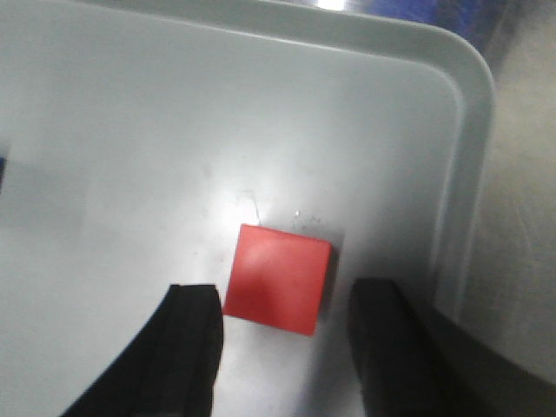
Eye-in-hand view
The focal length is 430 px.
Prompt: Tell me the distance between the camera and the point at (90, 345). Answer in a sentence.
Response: It's about 206 mm away.

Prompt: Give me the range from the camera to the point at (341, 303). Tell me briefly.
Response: 192 mm, roughly.

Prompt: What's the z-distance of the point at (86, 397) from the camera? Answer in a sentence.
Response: I'd estimate 73 mm.

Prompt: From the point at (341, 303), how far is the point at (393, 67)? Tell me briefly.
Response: Straight line: 111 mm.

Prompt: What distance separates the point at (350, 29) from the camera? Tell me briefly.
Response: Depth: 197 mm.

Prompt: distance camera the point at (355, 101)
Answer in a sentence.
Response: I'd estimate 201 mm.

